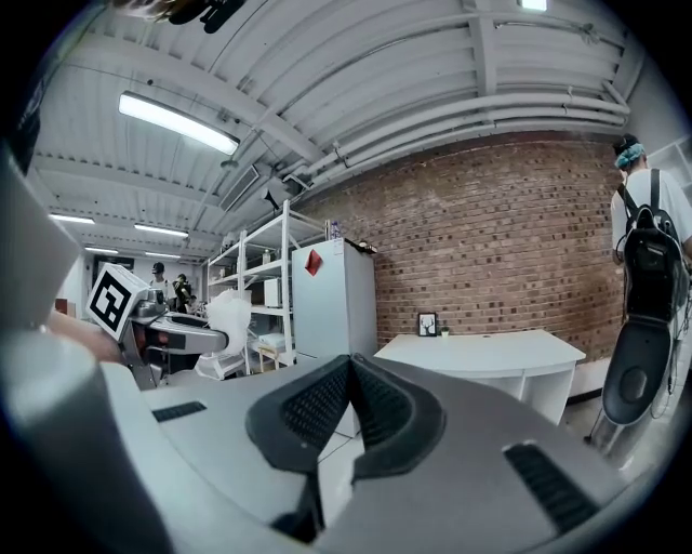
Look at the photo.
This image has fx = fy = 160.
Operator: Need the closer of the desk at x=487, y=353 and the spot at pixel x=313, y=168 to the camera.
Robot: the desk at x=487, y=353
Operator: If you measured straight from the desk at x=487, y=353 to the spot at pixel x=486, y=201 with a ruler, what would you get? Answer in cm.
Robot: 117.7 cm
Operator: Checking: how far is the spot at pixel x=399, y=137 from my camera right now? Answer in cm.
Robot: 123.3 cm
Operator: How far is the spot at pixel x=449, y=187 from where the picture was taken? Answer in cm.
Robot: 124.5 cm
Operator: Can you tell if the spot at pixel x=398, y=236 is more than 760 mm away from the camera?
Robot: yes
